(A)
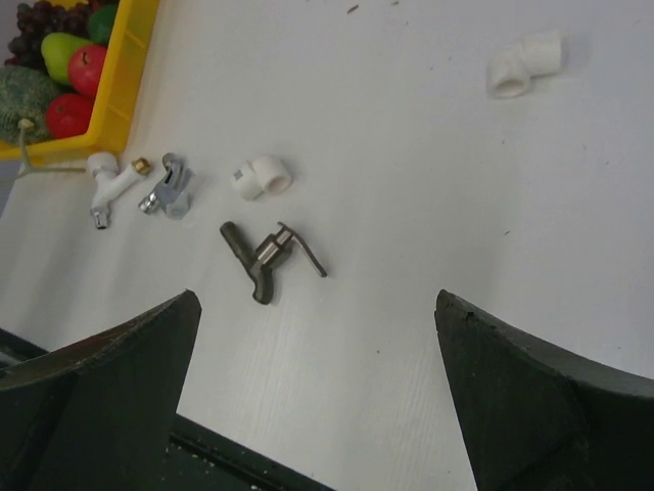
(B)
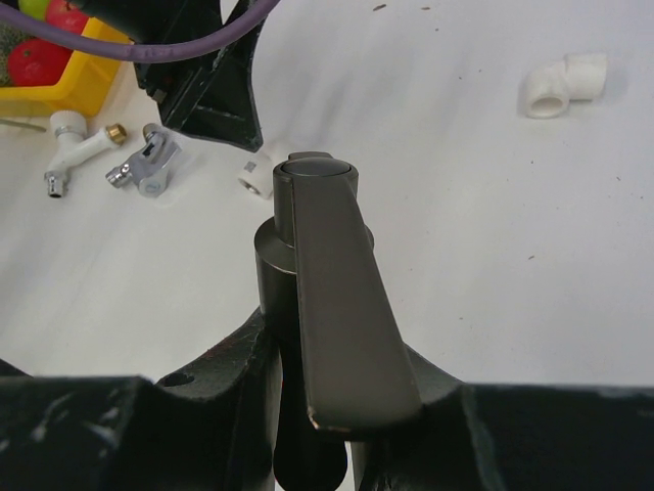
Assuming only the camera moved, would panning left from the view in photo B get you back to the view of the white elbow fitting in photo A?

no

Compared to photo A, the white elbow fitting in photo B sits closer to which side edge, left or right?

right

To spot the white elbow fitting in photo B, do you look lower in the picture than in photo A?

no

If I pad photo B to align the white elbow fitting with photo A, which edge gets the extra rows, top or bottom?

top

